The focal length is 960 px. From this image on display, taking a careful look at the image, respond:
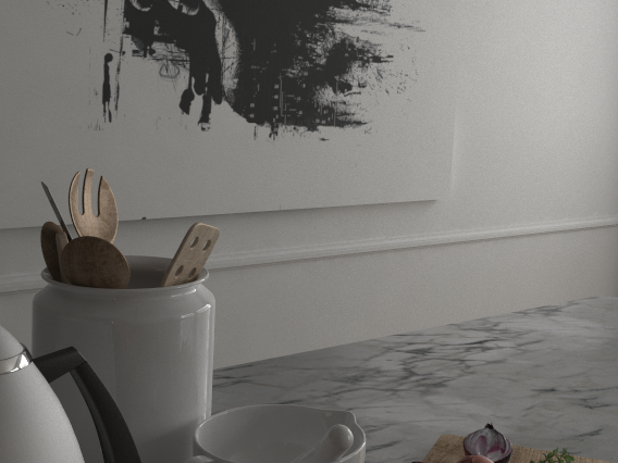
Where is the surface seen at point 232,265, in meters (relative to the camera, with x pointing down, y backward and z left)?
(0.09, -2.64, 0.21)

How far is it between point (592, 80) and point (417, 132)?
963 millimetres

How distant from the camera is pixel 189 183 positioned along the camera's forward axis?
98.0 inches

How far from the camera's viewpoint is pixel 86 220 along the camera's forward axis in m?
1.01

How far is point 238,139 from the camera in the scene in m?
2.56

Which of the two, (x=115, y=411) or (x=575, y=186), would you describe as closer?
(x=115, y=411)

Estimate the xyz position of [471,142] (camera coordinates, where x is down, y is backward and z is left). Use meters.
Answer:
(-0.30, -3.18, -0.54)

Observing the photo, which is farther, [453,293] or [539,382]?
[453,293]

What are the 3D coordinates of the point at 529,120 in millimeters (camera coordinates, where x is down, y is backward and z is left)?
(-392, -3346, -776)

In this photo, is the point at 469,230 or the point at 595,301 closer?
the point at 595,301

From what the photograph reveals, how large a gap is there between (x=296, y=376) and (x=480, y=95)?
2045 mm

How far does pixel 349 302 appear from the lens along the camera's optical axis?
2954 millimetres

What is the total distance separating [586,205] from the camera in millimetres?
3636

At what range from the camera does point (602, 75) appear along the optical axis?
357cm

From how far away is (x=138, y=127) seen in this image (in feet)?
7.79

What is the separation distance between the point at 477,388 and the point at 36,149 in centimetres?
131

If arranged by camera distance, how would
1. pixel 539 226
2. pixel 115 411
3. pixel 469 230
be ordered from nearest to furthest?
pixel 115 411, pixel 469 230, pixel 539 226

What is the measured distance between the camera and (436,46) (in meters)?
2.95

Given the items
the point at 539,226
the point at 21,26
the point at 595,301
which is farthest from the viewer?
the point at 539,226

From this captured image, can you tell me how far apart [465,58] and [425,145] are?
345mm

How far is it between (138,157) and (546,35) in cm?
165

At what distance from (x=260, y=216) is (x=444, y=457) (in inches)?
67.1

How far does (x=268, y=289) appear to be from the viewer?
275 centimetres
